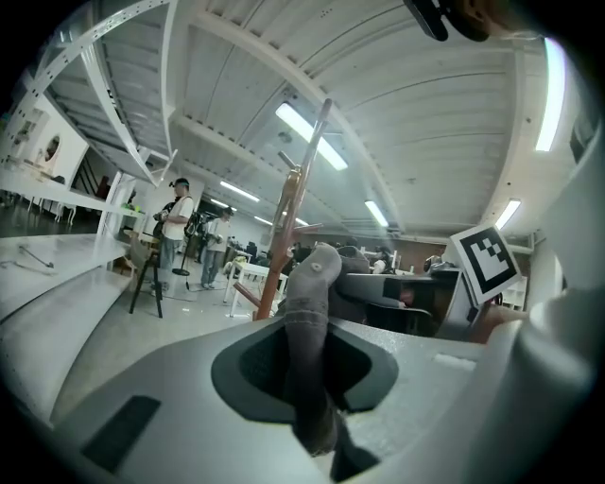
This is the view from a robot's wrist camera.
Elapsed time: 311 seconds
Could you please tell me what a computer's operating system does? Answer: It manages the computer's hardware and lets other programs run.
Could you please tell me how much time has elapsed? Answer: 311 seconds.
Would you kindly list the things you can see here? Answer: I can see a wooden stand, a grey fabric item, a black-and-white square marker, white shelves, a tripod, ceiling lights and some people.
Tell me how far into the scene the point located at [307, 350] sits, measured from the camera. Answer in metres. Answer: 0.08
Camera distance of the spot at pixel [239, 213]? Answer in metres. Answer: 5.07
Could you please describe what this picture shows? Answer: It is a fisheye view of a large, bright indoor workspace, with a grey fabric item and a reddish-brown wooden stand near the middle and people standing in the background.
What distance is the coat rack located at [289, 227] from the camera at? Answer in metres. Answer: 0.38
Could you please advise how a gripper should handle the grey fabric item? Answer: Pinch the cloth gently, without snagging it.
